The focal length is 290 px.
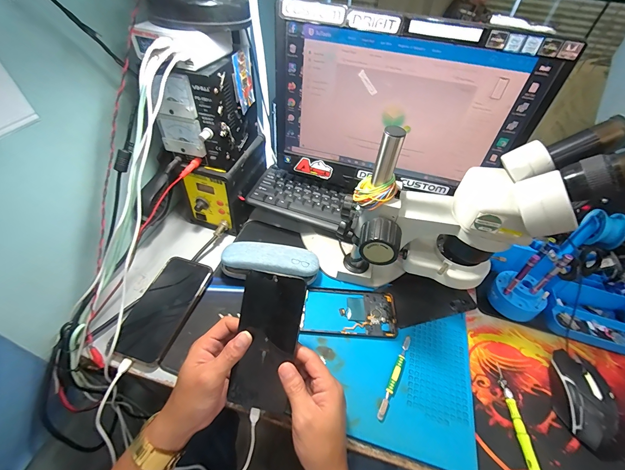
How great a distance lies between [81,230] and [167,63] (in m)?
0.259

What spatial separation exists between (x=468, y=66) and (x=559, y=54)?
9.5 cm

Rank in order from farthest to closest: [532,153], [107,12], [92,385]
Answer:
[92,385]
[107,12]
[532,153]

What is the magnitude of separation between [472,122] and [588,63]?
0.824 m

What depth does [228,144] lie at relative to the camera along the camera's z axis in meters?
0.437

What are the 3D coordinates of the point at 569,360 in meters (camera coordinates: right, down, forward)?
(0.367, 0.178, 0.411)

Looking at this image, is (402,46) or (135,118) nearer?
(135,118)

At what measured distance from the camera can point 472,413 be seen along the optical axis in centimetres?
37.8

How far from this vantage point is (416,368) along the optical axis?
41.1cm

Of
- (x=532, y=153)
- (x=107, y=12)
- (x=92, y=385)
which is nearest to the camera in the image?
(x=532, y=153)

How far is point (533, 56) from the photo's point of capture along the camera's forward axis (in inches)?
13.22

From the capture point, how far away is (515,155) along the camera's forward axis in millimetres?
335

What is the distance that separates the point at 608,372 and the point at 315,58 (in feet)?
2.042

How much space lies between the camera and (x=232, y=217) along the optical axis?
0.519 meters

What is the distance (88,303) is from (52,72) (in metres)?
0.275

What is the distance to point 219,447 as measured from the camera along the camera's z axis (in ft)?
1.798

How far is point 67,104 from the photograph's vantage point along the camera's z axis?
0.342 m

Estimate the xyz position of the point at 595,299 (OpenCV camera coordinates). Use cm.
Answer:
(46.2, 10.5, 46.8)

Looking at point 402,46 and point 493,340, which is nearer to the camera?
point 402,46

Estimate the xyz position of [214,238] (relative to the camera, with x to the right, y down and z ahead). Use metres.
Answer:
(-0.174, 0.005, 0.516)

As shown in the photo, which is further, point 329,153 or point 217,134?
point 329,153

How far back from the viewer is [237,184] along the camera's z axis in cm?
49.5

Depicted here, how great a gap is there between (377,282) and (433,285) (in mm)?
99
